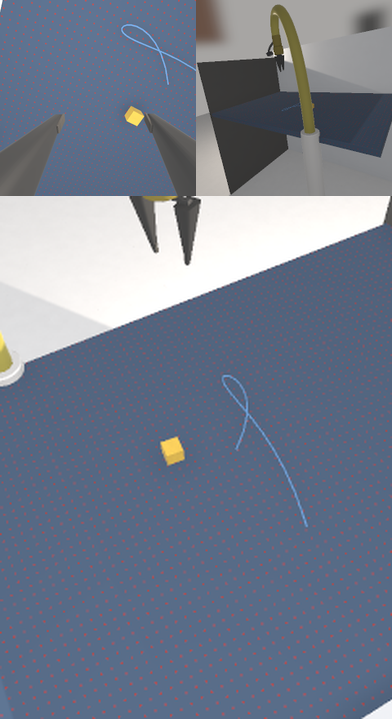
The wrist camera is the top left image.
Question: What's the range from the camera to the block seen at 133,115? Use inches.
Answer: Roughly 16.8 inches.

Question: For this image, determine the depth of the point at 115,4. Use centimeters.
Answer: Roughly 36.0 centimeters.

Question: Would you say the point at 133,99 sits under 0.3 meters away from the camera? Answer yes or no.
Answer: No.

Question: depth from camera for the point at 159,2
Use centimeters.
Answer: Roughly 36.1 centimeters.

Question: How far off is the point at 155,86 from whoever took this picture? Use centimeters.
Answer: Roughly 43.4 centimeters.

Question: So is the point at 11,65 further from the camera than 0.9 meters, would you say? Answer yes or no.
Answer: No.

